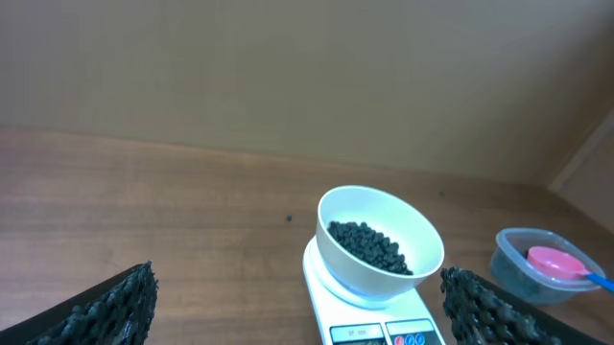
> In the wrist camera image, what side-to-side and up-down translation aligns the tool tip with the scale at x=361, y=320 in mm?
Right: 63 millimetres; down: 243 millimetres
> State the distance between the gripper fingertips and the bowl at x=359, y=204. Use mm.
Approximately 382 millimetres
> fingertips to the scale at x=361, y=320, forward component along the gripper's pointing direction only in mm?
Approximately 180 millimetres
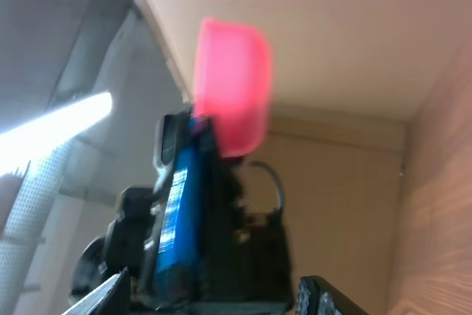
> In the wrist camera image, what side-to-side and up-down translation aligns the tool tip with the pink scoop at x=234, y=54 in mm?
Right: 7 millimetres; up: 60 millimetres
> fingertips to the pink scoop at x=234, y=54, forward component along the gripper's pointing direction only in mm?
Approximately 92 millimetres
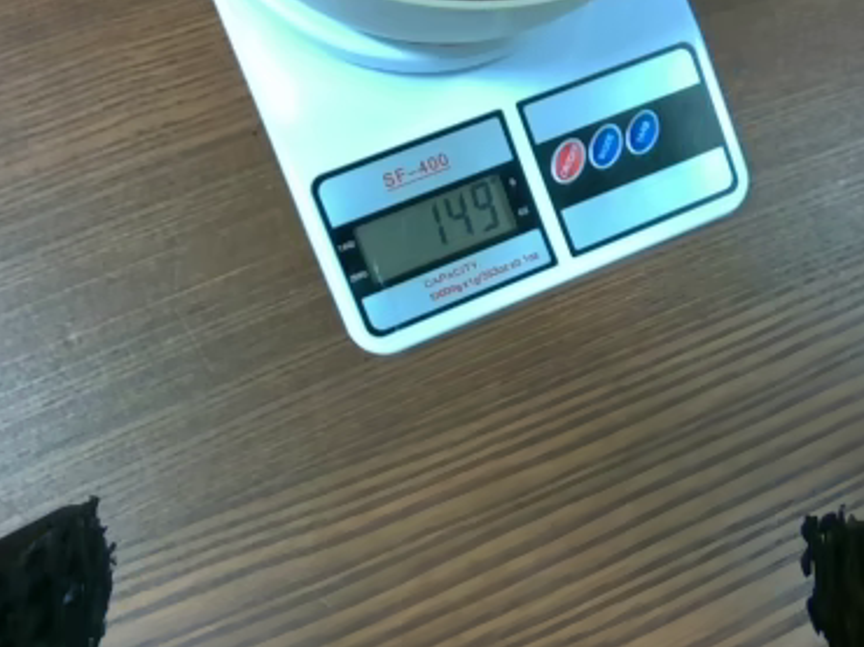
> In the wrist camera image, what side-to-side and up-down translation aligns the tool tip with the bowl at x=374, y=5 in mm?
Left: 23 millimetres; up: 53 millimetres
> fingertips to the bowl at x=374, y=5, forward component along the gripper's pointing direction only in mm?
Approximately 112 millimetres
